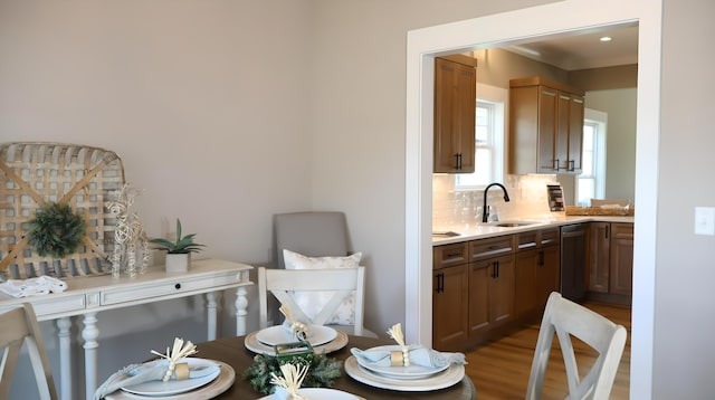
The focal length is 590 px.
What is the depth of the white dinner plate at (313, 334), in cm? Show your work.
Opposite edges: (255, 335), (337, 335)
True size ≈ 28.8 cm
Size in pixels = 337 − 255 = 82 px
Distance from the camera = focal length × true size / size in pixels = 590 × 28.8 / 82 = 207.2 cm
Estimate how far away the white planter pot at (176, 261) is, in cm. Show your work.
Opposite edges: (165, 263), (190, 263)
True size ≈ 12.6 cm
Size in pixels = 190 − 165 = 25 px
Distance from the camera = focal length × true size / size in pixels = 590 × 12.6 / 25 = 297.4 cm
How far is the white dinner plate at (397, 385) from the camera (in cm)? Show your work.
Opposite edges: (344, 369), (463, 379)
True size ≈ 33.8 cm
Size in pixels = √((463 − 344)² + (379 − 369)²) = 119 px
Distance from the camera = focal length × true size / size in pixels = 590 × 33.8 / 119 = 167.6 cm
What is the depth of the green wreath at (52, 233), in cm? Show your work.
Opposite edges: (26, 230), (87, 230)
True size ≈ 27.5 cm
Size in pixels = 87 − 26 = 61 px
Distance from the camera = focal length × true size / size in pixels = 590 × 27.5 / 61 = 266.0 cm
